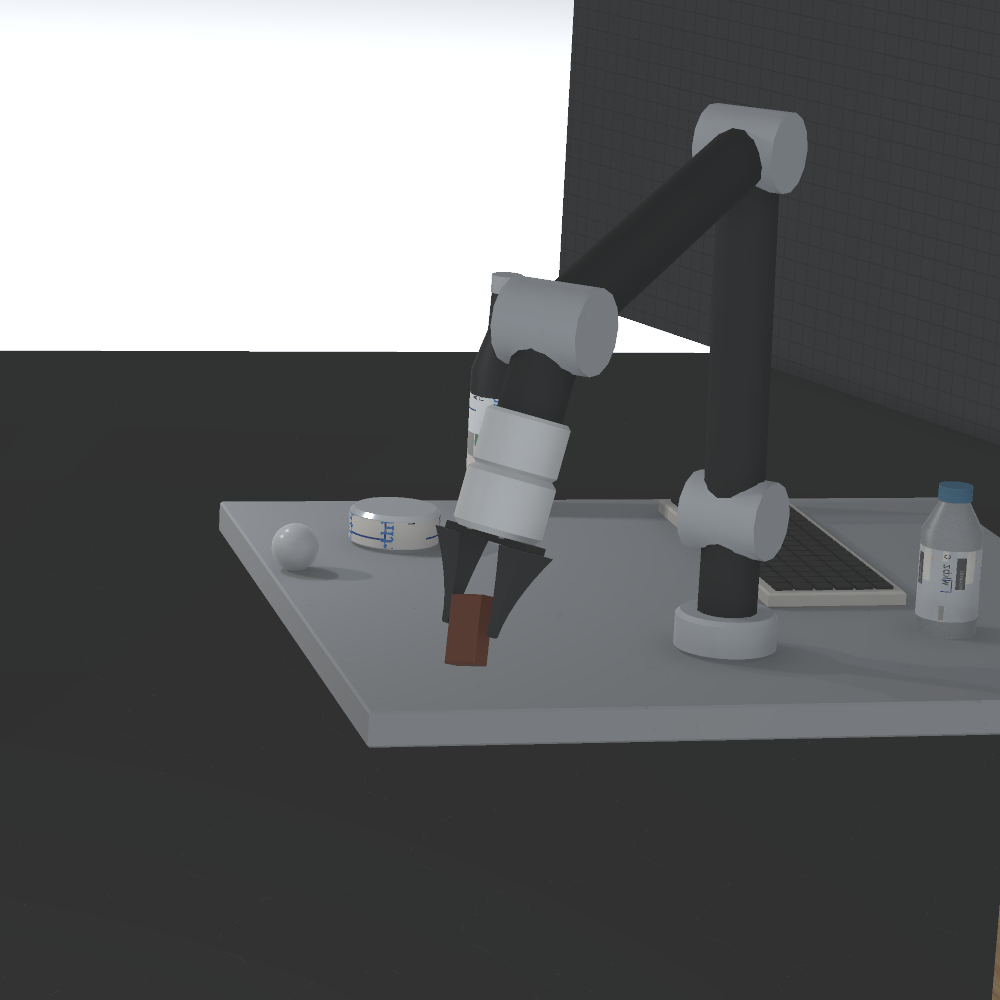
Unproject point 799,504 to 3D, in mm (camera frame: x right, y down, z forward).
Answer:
(297, 4, 3956)

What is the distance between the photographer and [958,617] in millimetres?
3479

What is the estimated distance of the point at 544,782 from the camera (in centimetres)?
547.4

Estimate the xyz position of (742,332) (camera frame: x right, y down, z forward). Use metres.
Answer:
(0.202, -0.139, 3.314)

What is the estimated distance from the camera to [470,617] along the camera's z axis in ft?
9.86

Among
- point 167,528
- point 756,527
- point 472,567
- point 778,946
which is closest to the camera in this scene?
point 472,567

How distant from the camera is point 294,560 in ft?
11.74

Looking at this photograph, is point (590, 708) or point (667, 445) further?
point (667, 445)

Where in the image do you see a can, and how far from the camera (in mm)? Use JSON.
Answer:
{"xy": [394, 524], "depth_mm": 3670}

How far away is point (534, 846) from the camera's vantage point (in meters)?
5.20

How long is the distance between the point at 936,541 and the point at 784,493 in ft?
0.56

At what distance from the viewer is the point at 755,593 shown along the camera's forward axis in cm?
338.7

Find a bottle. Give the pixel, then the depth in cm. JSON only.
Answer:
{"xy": [949, 566], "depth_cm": 346.8}

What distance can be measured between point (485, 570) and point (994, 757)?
220.8cm

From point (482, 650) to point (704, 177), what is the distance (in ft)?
1.48

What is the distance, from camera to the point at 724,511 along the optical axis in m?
3.35

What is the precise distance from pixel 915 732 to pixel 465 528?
0.49m

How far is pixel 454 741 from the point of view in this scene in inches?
125.80

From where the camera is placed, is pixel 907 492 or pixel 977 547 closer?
pixel 977 547
